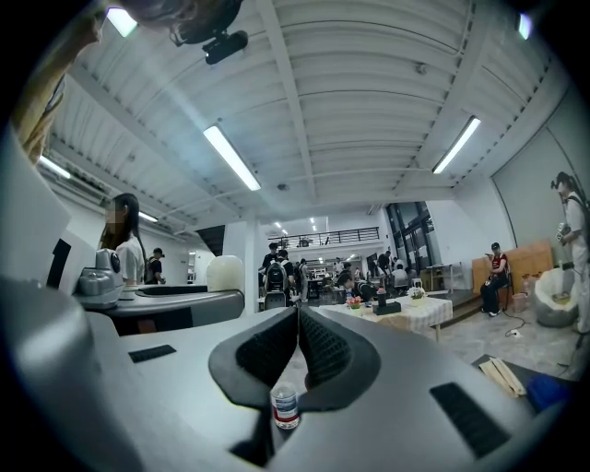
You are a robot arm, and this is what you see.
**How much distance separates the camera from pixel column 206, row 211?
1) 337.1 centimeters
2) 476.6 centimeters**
1

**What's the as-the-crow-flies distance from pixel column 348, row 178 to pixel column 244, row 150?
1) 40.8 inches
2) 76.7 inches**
2

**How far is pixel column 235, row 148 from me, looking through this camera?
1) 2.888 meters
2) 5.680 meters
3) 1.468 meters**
3

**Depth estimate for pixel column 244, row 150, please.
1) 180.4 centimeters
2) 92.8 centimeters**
1

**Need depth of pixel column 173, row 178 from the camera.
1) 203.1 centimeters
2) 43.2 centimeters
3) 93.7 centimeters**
1

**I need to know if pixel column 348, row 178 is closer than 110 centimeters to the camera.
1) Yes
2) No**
2

